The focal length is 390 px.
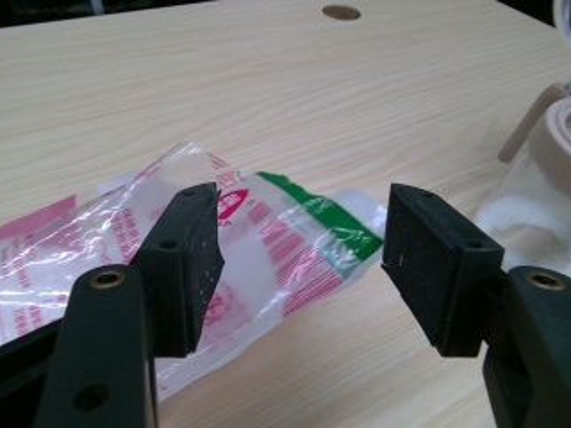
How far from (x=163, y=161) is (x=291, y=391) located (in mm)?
130

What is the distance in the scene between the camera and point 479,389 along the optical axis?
7.80 inches

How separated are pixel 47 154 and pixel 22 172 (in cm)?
2.2

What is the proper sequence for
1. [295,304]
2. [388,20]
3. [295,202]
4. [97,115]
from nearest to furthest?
1. [295,304]
2. [295,202]
3. [97,115]
4. [388,20]

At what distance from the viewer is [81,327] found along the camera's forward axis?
0.187 ft

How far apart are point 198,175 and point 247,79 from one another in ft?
0.668

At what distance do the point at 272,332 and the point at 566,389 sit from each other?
0.552 ft

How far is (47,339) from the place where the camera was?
6.7 cm

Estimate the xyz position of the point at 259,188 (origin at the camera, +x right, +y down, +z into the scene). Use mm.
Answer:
(-13, -13, 193)

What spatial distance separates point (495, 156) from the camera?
12.81 inches

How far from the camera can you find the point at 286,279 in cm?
14.9

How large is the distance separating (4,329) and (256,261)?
103 millimetres

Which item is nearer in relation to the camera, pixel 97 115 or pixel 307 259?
pixel 307 259

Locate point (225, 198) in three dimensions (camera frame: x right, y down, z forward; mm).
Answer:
(-30, -8, 195)

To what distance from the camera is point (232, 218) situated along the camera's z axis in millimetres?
184

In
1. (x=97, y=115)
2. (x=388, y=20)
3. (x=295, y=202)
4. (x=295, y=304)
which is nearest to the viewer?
(x=295, y=304)

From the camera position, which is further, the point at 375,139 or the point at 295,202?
the point at 375,139

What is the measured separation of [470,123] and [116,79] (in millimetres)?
324

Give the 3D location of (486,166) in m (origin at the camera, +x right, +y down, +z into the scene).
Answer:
(0.162, -0.038, 0.315)

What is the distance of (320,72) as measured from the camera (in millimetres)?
389

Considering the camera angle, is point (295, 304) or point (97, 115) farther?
point (97, 115)

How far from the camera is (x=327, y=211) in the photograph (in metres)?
0.167

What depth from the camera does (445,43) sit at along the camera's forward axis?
46.7 centimetres
